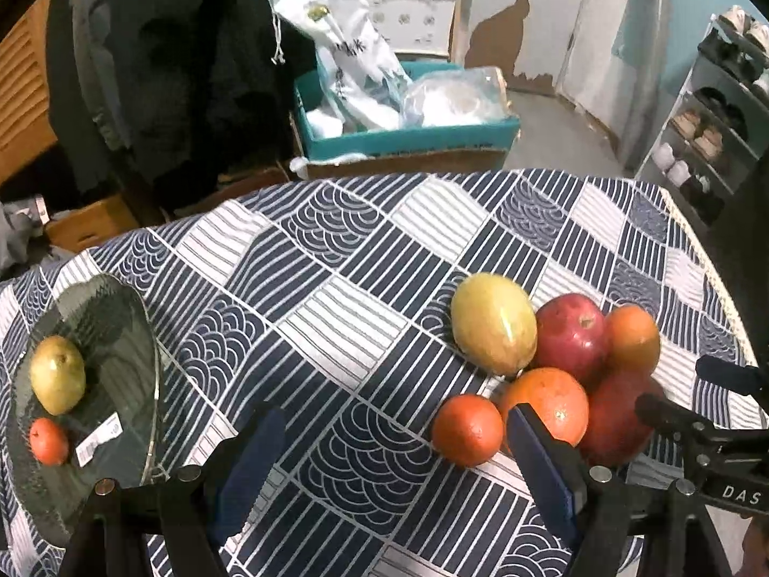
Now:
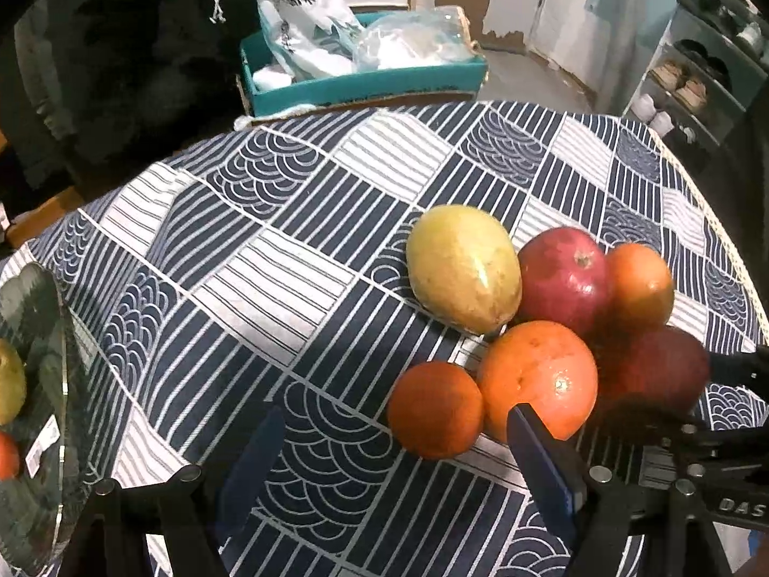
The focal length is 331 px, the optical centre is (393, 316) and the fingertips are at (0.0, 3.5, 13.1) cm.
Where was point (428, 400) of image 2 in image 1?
[461, 422]
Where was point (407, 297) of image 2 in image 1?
[447, 342]
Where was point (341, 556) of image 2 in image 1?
[389, 537]
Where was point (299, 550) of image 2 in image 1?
[355, 532]
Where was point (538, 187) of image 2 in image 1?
[557, 250]
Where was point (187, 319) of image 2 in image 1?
[273, 347]
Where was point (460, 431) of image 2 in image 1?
[484, 446]
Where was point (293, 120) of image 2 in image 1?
[355, 178]
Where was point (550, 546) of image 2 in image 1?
[547, 541]
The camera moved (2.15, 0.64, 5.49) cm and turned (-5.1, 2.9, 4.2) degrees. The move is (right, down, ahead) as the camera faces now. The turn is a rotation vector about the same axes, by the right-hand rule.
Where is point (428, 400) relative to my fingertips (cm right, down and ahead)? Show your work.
Same point in image 1: (461, 422)
Lens distortion: too large to triangulate
Depth ≈ 13.6 cm
Right of the camera ≈ 1.5 cm
Down from the camera ≈ 3.6 cm
From the fingertips = (right, down, depth) - fingertips = (1.5, 3.6, 13.6) - (0.0, 3.5, 13.1) = (1.5, 0.1, 0.5) cm
Between the fingers? yes
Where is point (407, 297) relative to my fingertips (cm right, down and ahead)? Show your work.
Same point in image 1: (447, 342)
Lens distortion: too large to triangulate
Depth ≈ 20.1 cm
Right of the camera = (x - centre x) * depth / focal length = (407 - 393) * 20.1 / 331 = 0.9 cm
Down from the camera = (y - centre y) * depth / focal length = (297 - 316) * 20.1 / 331 = -1.2 cm
From the fingertips = (right, down, depth) - fingertips = (0.9, -1.2, 20.1) - (0.0, 3.5, 13.1) = (0.9, -4.7, 7.0) cm
Between the fingers? no
